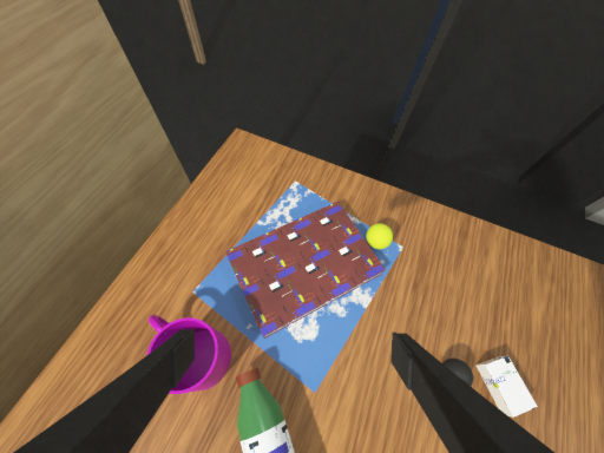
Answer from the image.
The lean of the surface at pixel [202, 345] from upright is 90 degrees.
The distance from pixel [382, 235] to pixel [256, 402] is 29.0 cm.
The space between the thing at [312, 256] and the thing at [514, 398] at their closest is 17.7 cm.
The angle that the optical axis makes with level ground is 62 degrees.
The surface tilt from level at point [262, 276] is 0 degrees.
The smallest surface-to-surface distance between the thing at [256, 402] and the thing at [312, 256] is 3.8 cm.
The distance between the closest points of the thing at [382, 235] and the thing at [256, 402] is 24.8 cm.
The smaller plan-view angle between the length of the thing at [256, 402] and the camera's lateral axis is 69 degrees.
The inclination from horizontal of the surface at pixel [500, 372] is 0 degrees.
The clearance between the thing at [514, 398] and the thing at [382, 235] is 20.4 cm.
